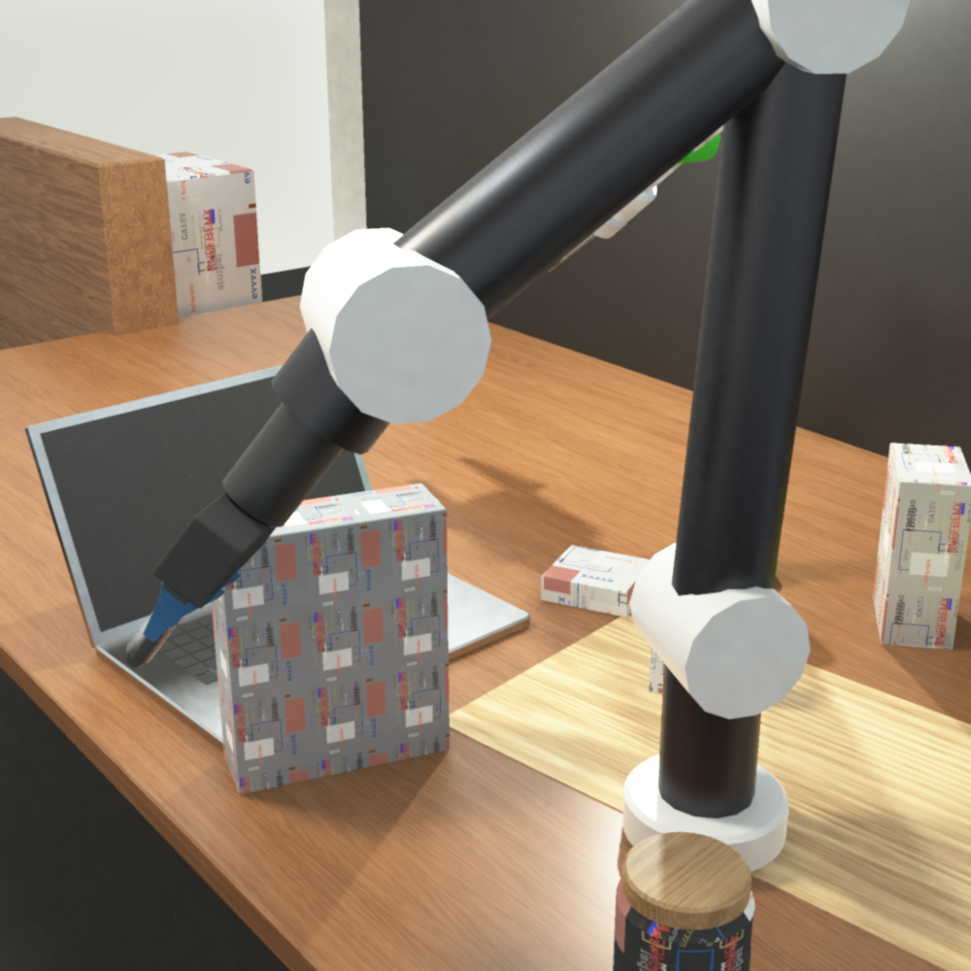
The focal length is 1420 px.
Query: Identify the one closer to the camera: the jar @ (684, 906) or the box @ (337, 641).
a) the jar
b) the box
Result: a) the jar
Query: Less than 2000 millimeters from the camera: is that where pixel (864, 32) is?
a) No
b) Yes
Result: b) Yes
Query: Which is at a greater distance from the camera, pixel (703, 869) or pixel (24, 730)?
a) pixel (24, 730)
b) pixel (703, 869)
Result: a) pixel (24, 730)
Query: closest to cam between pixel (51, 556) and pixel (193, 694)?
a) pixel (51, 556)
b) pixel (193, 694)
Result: b) pixel (193, 694)
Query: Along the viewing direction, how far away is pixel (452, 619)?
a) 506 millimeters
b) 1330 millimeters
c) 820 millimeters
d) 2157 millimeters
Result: b) 1330 millimeters
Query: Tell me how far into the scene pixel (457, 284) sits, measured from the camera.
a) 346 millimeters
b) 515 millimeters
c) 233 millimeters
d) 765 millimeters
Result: d) 765 millimeters
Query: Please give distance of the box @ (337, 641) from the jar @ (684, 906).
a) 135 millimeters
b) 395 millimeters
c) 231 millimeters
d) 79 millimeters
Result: b) 395 millimeters
